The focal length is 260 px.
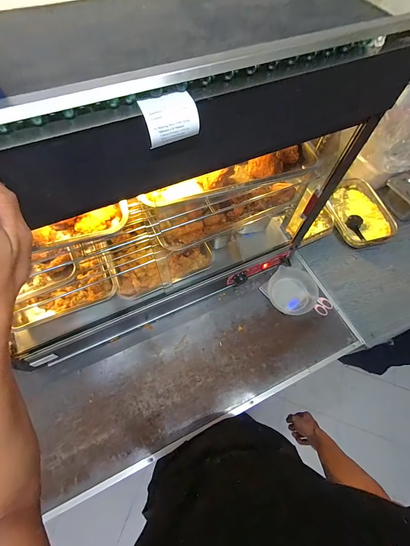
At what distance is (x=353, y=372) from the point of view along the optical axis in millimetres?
1470

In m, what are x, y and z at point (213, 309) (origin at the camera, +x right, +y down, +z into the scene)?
(0.027, 0.120, 0.846)

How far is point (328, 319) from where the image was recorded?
82.1cm

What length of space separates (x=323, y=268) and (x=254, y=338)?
36.5cm

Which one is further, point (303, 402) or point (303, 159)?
point (303, 402)

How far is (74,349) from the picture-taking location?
72.6 centimetres

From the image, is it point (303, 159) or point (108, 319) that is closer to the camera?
point (303, 159)

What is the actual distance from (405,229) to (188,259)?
0.846m

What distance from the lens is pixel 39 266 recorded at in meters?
0.603

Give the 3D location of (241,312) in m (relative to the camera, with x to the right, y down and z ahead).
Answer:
(0.119, 0.129, 0.833)

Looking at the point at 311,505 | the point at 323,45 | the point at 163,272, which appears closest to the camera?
the point at 323,45

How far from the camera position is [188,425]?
2.285 feet

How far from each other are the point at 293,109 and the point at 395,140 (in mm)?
956

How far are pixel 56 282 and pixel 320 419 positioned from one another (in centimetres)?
153.5

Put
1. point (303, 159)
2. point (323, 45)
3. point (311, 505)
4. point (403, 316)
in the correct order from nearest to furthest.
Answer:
1. point (323, 45)
2. point (311, 505)
3. point (303, 159)
4. point (403, 316)

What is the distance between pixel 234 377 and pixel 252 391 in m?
0.062

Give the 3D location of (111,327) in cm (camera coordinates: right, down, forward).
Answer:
(-28.4, 16.7, 77.7)

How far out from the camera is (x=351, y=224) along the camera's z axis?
99.4 cm

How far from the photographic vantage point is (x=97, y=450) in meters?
0.663

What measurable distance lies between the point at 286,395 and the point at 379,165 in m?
1.238

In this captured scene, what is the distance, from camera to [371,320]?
0.832 metres

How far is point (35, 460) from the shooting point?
0.289 metres
